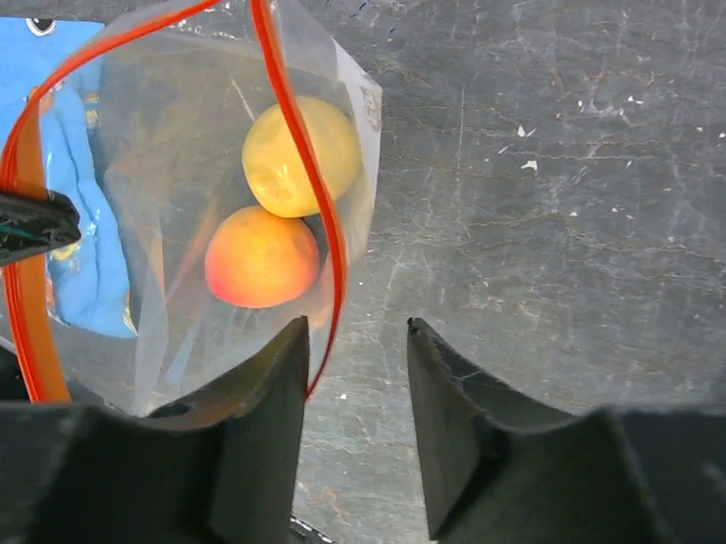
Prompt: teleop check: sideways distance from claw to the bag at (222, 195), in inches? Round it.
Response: 5 inches left

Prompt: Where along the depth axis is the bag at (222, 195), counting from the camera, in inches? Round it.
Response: 15 inches

